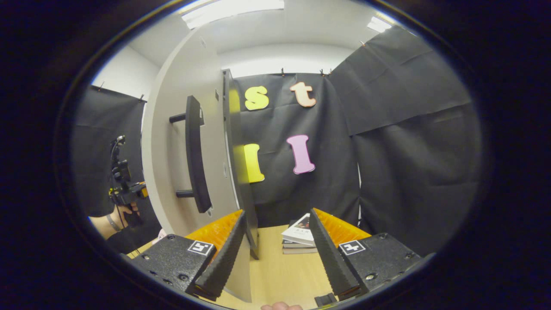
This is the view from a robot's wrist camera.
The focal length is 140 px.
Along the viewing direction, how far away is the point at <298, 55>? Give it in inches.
11.5 inches from the camera.

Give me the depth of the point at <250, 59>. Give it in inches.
Roughly 11.3 inches from the viewpoint.

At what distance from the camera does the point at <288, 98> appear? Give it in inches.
Its depth is about 11.4 inches.

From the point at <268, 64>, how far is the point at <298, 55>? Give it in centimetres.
Looks like 10.0 centimetres.

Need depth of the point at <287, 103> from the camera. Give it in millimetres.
About 288 millimetres.

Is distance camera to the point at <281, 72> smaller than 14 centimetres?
nope

